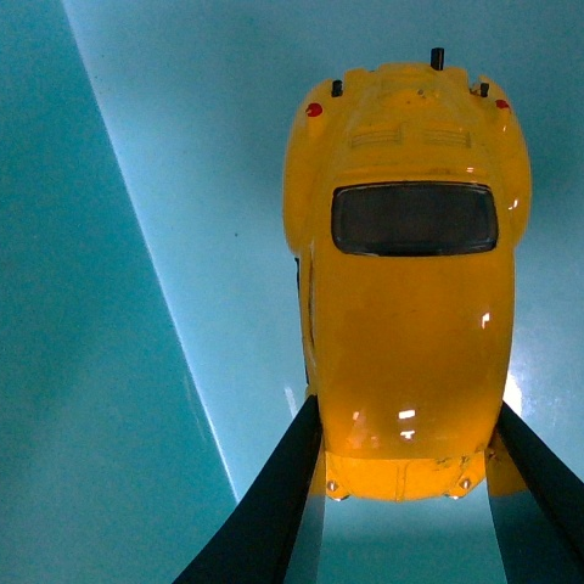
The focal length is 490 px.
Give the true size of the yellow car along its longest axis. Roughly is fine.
3 inches

